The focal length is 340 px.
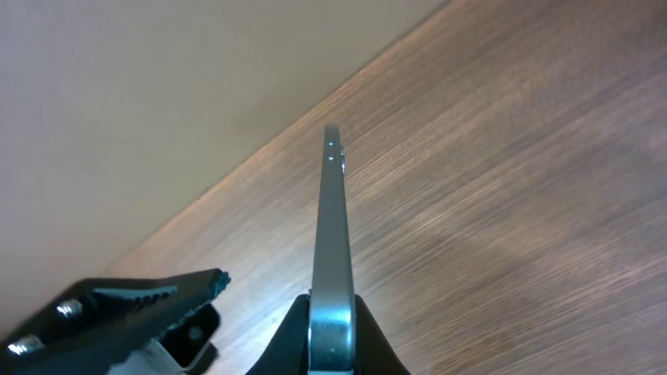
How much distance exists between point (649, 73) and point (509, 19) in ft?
0.519

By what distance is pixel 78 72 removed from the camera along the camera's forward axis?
0.349m

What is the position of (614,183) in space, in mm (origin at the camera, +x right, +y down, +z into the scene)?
(268, -3, 316)

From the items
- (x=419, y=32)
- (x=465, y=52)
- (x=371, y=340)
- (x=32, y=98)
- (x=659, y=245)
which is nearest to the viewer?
(x=371, y=340)

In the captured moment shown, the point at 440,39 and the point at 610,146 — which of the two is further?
the point at 440,39

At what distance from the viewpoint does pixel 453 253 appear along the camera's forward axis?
36.4cm

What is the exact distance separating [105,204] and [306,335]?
1.839 ft

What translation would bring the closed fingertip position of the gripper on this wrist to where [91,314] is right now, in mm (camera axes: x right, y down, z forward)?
(-100, 18, 45)

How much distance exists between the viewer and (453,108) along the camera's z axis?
0.414 m

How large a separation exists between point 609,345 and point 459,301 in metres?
0.122

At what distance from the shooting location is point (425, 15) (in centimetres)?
47.2

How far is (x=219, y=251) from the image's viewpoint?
526 millimetres

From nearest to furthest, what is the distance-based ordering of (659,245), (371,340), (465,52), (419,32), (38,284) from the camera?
(371,340), (659,245), (465,52), (419,32), (38,284)

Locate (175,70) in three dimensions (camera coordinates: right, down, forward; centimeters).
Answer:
(-17.9, -13.5, 39.1)

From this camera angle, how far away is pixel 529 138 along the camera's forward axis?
0.363m

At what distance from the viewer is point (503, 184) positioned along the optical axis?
0.361m

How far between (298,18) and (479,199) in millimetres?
296

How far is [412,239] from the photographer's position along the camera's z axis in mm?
390

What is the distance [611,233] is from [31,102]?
0.589m

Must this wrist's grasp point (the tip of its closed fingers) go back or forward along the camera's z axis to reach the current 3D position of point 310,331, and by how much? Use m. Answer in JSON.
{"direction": "back", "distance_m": 0.026}

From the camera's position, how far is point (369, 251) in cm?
41.0

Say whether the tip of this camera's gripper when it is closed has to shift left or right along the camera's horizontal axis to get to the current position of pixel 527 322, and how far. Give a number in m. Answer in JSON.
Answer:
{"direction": "right", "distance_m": 0.186}

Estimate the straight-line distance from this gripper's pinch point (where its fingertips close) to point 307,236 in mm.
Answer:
365

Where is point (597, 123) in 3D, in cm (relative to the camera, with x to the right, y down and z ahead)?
(26.9, -6.4, 33.7)

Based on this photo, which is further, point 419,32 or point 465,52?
point 419,32

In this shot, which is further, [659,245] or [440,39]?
[440,39]

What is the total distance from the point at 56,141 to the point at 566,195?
567mm
